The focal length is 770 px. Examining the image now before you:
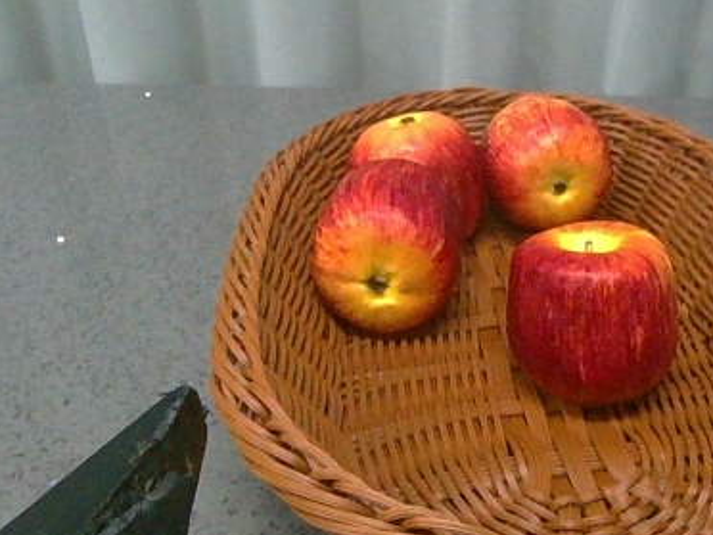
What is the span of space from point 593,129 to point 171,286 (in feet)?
0.754

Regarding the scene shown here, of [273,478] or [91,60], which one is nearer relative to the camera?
[273,478]

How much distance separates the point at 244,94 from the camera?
26.11 inches

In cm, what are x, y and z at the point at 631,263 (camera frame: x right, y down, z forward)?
(9.7, -0.1, 26.3)

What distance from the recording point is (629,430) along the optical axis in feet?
0.924

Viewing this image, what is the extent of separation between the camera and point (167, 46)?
0.699m

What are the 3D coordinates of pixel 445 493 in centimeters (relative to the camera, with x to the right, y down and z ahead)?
(3.1, 7.8, 26.4)

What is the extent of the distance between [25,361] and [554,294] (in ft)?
0.785

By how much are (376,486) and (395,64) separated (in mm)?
497

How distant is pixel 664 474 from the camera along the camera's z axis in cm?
26.3

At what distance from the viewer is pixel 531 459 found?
27.5cm

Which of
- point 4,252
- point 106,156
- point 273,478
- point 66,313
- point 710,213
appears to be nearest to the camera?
point 273,478

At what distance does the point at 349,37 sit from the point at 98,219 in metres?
0.307

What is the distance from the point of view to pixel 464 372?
0.319 metres

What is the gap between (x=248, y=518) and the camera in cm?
27.6

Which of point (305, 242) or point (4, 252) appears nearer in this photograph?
point (305, 242)

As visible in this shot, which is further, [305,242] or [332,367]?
[305,242]

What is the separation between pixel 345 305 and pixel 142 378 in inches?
3.74

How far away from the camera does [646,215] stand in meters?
0.398

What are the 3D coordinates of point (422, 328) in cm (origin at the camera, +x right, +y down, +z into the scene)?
(3.0, 2.8, 34.6)

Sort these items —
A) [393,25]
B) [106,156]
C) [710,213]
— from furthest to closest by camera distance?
[393,25], [106,156], [710,213]

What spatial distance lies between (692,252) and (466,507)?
18.4cm

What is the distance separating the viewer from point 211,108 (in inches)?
25.05
